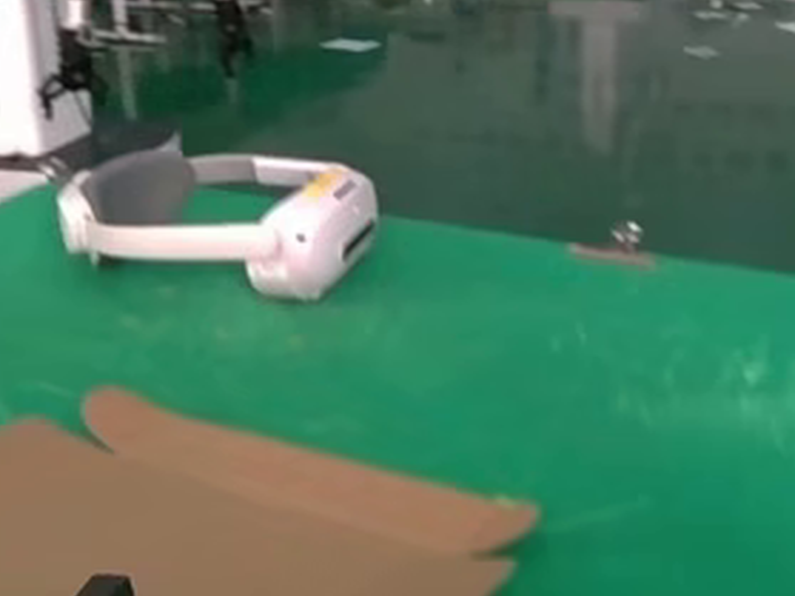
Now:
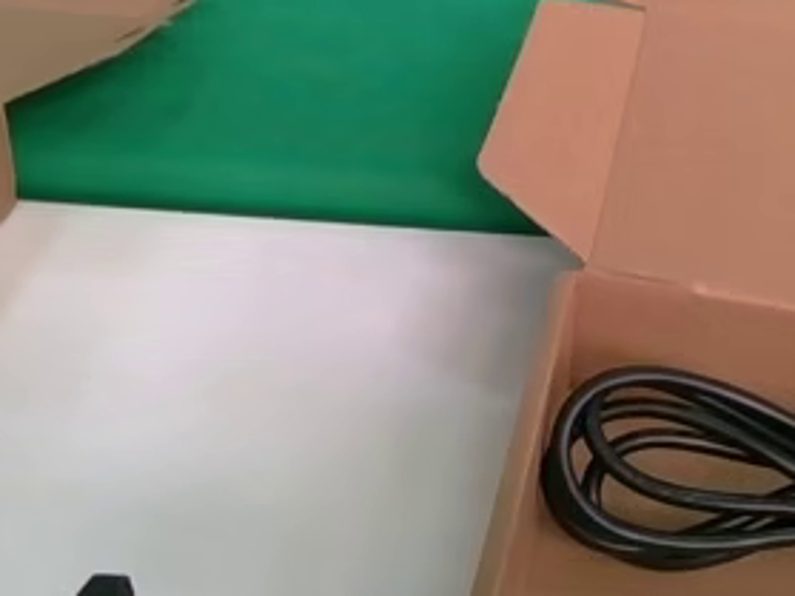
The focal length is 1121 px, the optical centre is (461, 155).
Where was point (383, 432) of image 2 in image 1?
out of view
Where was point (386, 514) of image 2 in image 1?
out of view
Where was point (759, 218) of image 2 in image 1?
out of view
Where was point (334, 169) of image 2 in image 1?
out of view
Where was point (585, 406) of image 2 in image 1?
out of view
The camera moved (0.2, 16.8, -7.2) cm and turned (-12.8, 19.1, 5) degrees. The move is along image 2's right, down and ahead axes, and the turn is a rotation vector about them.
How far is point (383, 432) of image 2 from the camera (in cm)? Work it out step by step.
In image 1: out of view, so can't triangulate
Depth by eye ≈ 38.5 cm
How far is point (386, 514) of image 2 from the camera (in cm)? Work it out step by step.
In image 1: out of view, so can't triangulate
Depth by eye ≈ 35.3 cm
